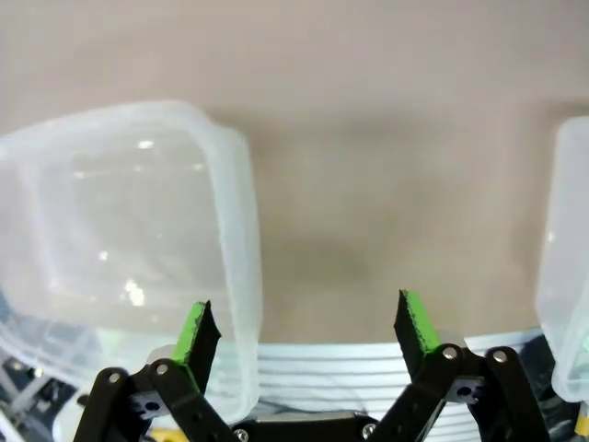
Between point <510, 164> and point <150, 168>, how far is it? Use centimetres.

28.5 cm

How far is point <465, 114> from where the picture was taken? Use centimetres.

20.4 cm

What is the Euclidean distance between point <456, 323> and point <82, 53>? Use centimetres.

41.7 cm

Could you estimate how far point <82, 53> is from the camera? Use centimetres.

23.5 cm

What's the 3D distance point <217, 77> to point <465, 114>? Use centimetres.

18.1 cm

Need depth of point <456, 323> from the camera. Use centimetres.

25.9 cm

